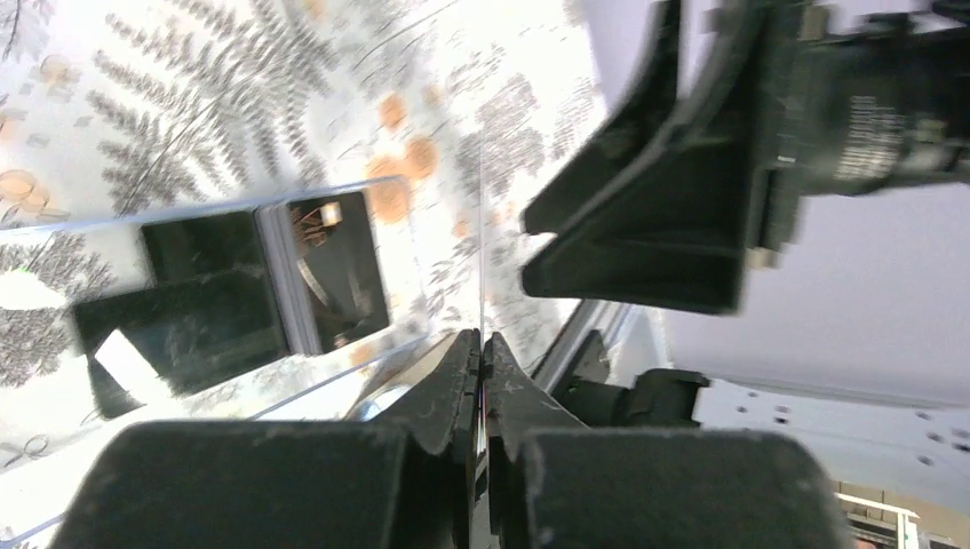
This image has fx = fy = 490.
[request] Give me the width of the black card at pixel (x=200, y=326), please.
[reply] 56 millimetres
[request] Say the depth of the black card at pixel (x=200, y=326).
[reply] 248 millimetres
